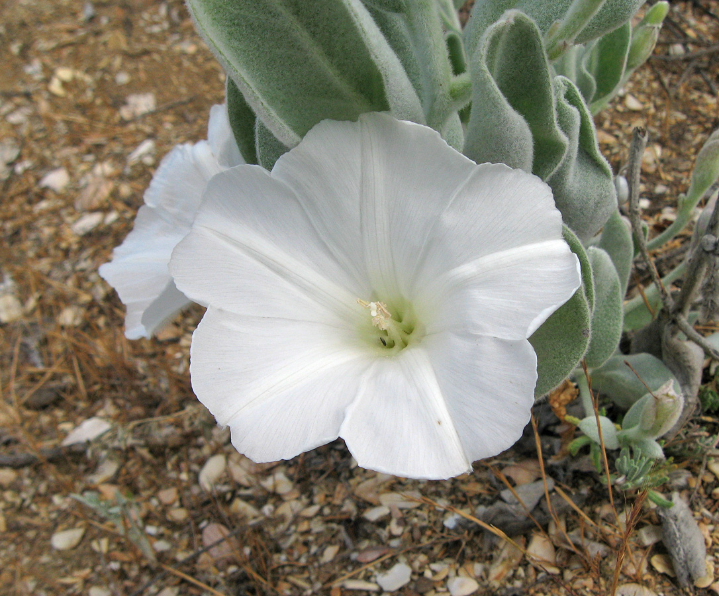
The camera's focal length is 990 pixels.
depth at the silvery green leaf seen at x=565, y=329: 17.1cm
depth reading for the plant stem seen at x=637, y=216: 20.8cm
